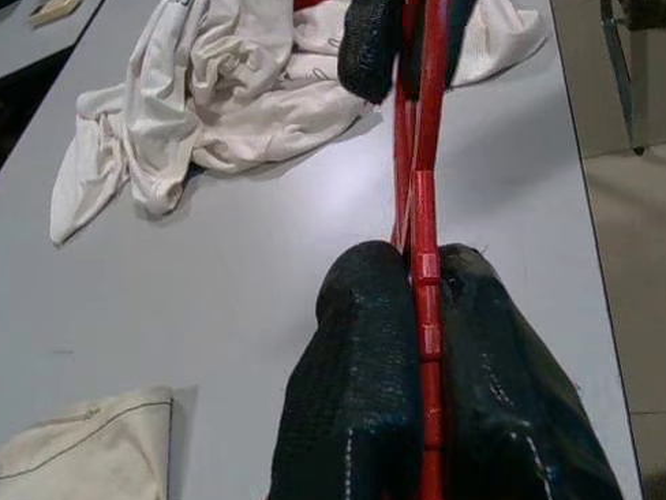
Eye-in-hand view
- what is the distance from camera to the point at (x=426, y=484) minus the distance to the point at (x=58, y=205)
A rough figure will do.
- about -0.54 m
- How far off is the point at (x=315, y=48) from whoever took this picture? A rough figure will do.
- about 0.50 m
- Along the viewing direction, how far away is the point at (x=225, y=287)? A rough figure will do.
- about 0.43 m
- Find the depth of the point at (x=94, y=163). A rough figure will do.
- about 0.61 m
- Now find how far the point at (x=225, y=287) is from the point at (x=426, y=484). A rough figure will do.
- about 0.38 m
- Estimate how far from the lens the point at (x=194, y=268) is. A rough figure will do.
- about 0.46 m
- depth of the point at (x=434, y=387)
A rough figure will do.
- about 0.07 m
